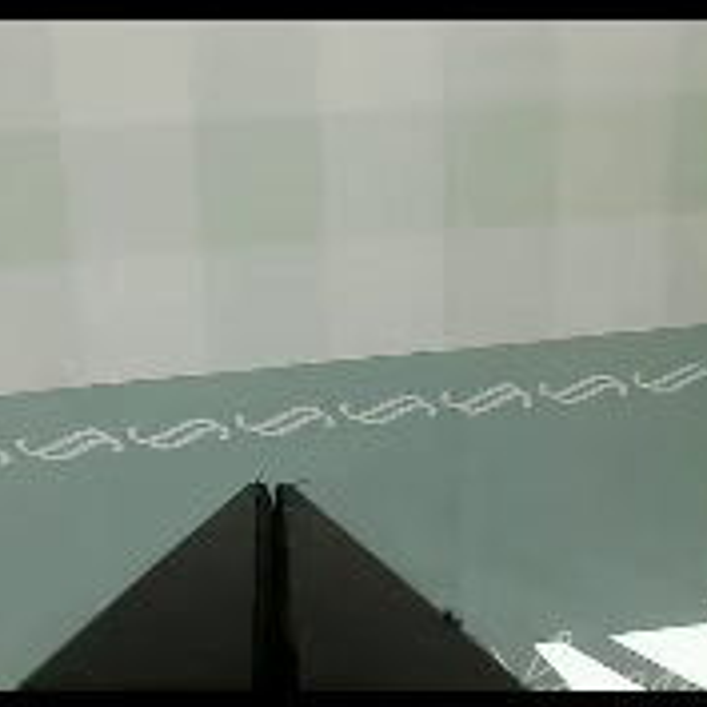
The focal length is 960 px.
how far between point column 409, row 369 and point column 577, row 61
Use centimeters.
11.2cm

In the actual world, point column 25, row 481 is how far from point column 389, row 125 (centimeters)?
16.0cm

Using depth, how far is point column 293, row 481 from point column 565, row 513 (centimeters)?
10.1cm

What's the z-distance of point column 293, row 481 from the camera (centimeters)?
31.9cm

